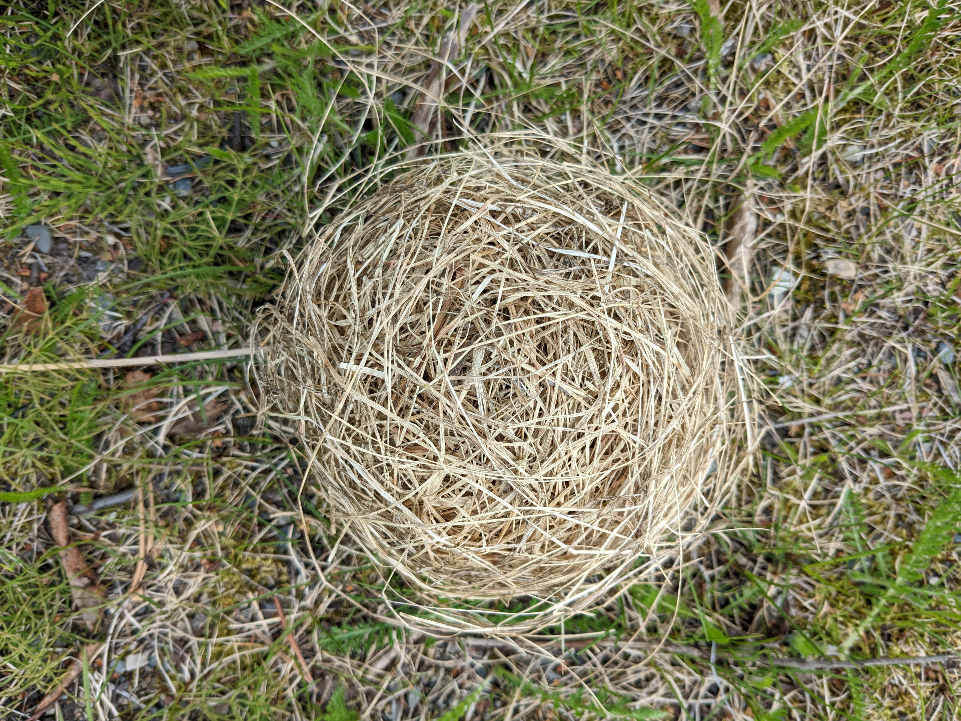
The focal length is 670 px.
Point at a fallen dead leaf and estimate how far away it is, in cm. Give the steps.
Location: (76, 567)
Edge pixels: (53, 504), (96, 624)
Span in pixels = √((96 - 53)² + (624 - 504)²) = 127 px
True span ≈ 2.9 cm
Depth = focal length × true span / span in pixels = 670 × 2.9 / 127 = 15.3 cm
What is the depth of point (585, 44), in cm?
15.6
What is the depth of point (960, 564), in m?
0.162
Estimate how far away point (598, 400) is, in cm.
12.1
